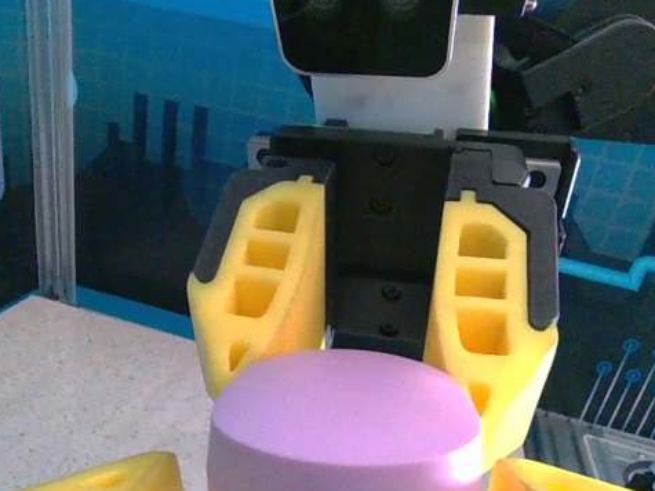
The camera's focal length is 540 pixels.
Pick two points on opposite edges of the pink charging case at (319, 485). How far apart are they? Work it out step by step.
Real size ≈ 4.0 cm
Edge pixels: (208, 485), (479, 485)
Size in the image = 479 − 208 = 271 px
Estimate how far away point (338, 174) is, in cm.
15.1
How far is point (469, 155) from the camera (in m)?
0.137
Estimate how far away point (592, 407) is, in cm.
70.4
